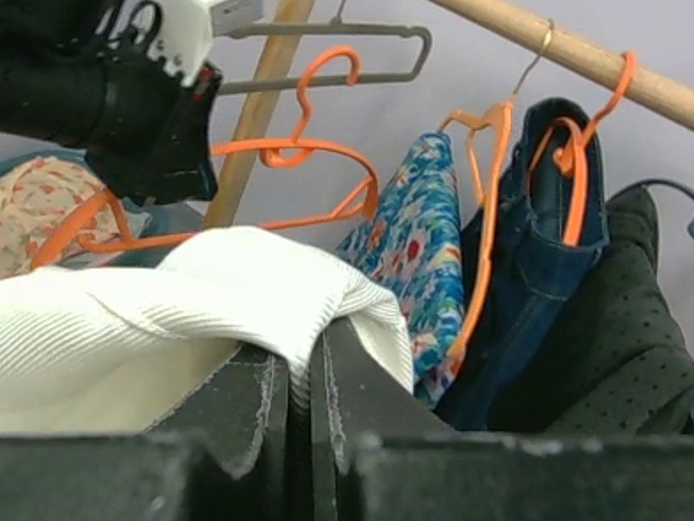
What depth does the camera see the spot located at 103,331 at?
Answer:
That's 0.113 m.
Straight-line distance, the spot at pixel 657,407 to the spot located at 103,331?
Answer:
Estimated: 0.497 m.
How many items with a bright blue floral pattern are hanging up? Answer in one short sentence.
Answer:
There is one item with a bright blue floral pattern.
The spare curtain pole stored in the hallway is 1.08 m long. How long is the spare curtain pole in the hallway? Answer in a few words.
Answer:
1.08 m long
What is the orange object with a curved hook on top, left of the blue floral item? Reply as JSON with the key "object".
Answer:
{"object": "clothes hanger"}
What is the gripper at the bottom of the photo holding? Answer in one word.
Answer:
Fabric
Distance between the spot at pixel 597,514 and the spot at pixel 320,131 please
Answer:
I'd say 1.014 m.
